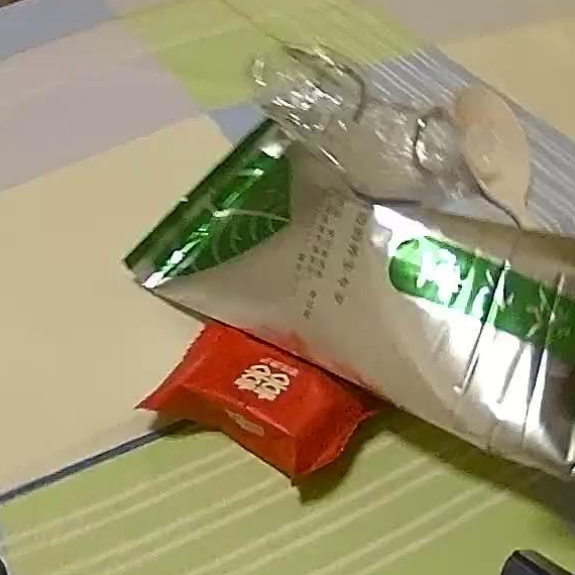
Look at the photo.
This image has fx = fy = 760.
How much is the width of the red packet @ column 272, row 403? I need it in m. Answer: 0.030
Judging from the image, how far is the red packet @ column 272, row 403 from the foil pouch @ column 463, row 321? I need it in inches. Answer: 2.2
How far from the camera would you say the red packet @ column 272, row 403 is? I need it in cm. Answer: 21.1
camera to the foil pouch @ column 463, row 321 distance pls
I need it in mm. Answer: 195
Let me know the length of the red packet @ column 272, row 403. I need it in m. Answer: 0.057
